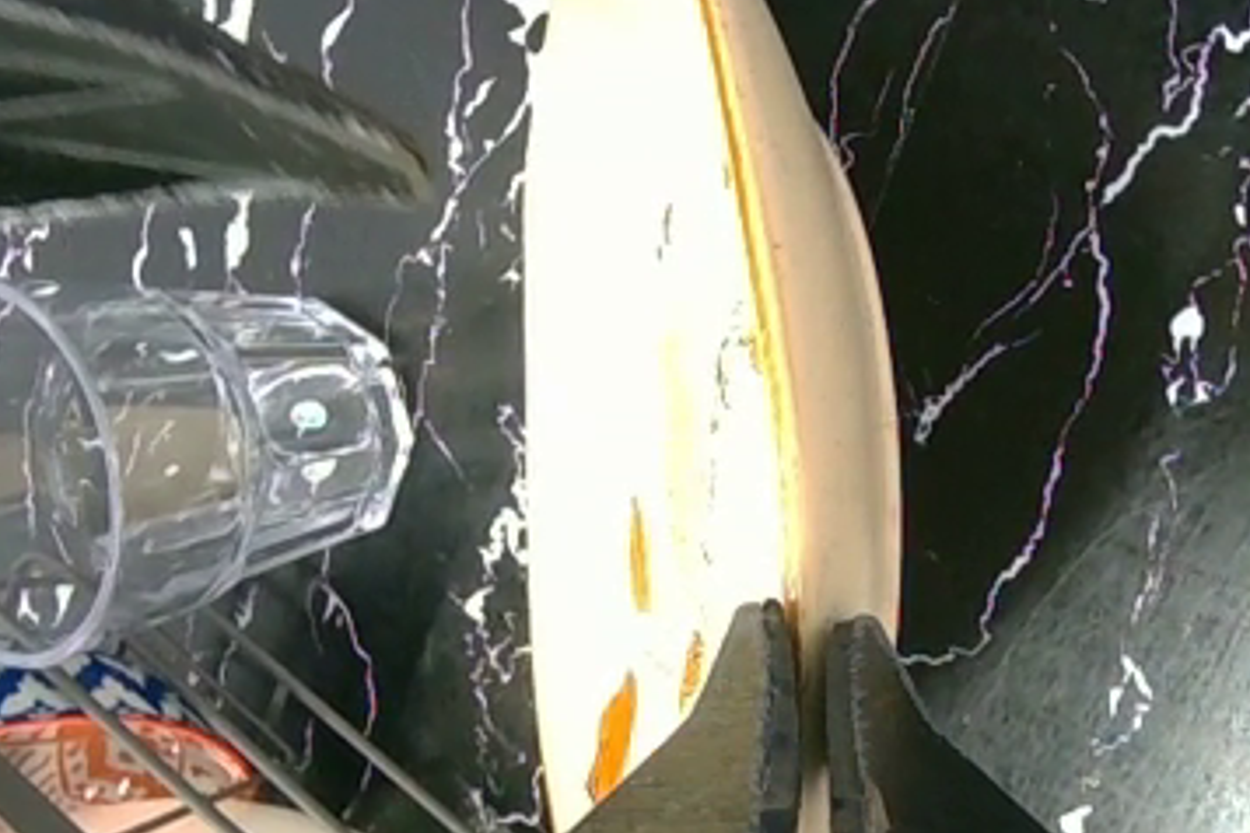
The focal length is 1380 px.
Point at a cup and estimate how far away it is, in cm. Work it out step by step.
Pixel: (145, 460)
Edges: (78, 289), (205, 604)
Apparent span = √((205 − 78)² + (604 − 289)²) = 340 px
Actual span ≈ 7.2 cm
Distance = focal length × actual span ÷ apparent span = 1380 × 7.2 ÷ 340 = 29.2 cm
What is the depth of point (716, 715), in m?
0.107
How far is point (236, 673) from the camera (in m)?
0.394
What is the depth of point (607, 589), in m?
0.264
